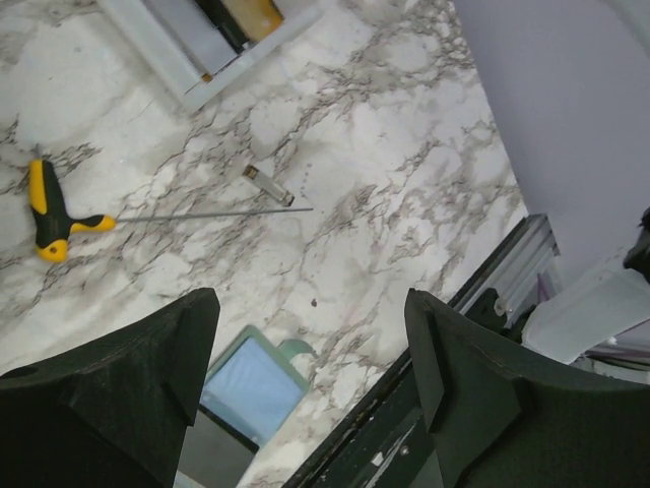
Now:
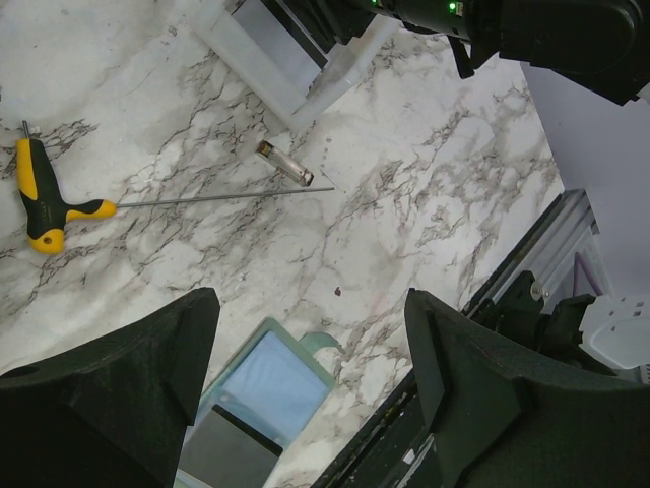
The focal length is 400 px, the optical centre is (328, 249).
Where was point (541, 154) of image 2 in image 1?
[506, 181]
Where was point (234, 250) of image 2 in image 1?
[220, 263]
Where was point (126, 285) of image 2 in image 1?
[121, 291]
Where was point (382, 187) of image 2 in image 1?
[357, 209]
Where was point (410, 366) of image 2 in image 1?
[381, 373]
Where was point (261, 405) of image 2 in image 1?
[240, 405]
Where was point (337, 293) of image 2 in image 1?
[313, 304]
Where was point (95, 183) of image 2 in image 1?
[97, 200]
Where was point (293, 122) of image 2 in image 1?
[277, 148]
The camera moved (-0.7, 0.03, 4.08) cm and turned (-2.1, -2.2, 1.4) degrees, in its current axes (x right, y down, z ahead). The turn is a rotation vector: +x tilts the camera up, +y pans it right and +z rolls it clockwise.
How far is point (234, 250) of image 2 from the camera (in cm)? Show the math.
Match in image 1: (220, 263)
Lens distortion: small
Corrected for the turn = (220, 263) rotated by (2.1, 2.2, -1.4) degrees = (237, 251)
Shift in x = 237 - 234 = 3 px, too small to triangulate
Estimated depth ≈ 35.4 cm
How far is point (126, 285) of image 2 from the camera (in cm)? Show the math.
Match in image 1: (121, 291)
Lens distortion: small
Corrected for the turn = (121, 291) rotated by (2.1, 2.2, -1.4) degrees = (142, 280)
Shift in x = 142 - 126 = 16 px
Pixels from centre = 142 - 328 = -186 px
Depth = (focal length · move right - pixels from centre · move ahead) / shift = (400 · (-0.7) - (-186) · 4.08) / 16 = (-280 - (-758.88)) / 16 = 478.88 / 16 = 29.9 cm
